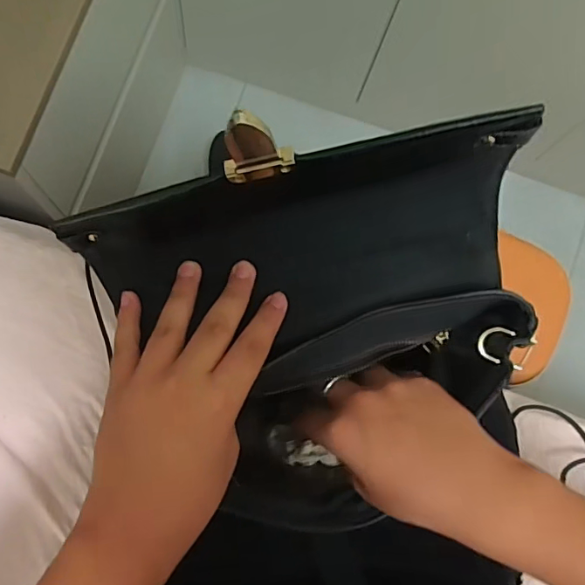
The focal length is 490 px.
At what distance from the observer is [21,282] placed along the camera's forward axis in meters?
0.506

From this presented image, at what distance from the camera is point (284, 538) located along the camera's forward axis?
377 mm

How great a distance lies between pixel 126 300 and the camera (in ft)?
0.978

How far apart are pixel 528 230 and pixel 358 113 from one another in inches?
17.89

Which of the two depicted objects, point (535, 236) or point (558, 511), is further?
point (535, 236)

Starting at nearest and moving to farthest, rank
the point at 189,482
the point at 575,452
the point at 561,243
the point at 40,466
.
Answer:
the point at 189,482 → the point at 40,466 → the point at 575,452 → the point at 561,243

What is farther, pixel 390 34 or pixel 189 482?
pixel 390 34

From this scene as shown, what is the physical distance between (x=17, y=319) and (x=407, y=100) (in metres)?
0.874

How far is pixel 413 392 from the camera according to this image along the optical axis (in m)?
0.309

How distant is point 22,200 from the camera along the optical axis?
0.648 meters

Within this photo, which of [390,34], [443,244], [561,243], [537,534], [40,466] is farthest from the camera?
[561,243]

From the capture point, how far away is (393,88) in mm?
1068

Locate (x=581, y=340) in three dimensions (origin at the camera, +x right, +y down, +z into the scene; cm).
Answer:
(64.3, 12.2, 120.3)

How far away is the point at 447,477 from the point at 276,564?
17.8 centimetres

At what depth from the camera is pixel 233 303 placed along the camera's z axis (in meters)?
0.291

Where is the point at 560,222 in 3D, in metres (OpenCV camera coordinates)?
(0.565, -0.137, 1.173)

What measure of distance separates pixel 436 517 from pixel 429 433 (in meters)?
0.046

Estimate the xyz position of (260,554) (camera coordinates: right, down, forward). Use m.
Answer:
(-0.026, 0.211, 0.370)

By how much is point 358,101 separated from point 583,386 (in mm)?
820

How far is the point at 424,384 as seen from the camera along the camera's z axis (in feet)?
1.050

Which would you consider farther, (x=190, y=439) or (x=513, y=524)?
(x=513, y=524)

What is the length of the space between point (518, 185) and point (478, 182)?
3.060 ft

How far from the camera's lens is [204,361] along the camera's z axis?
0.257 metres
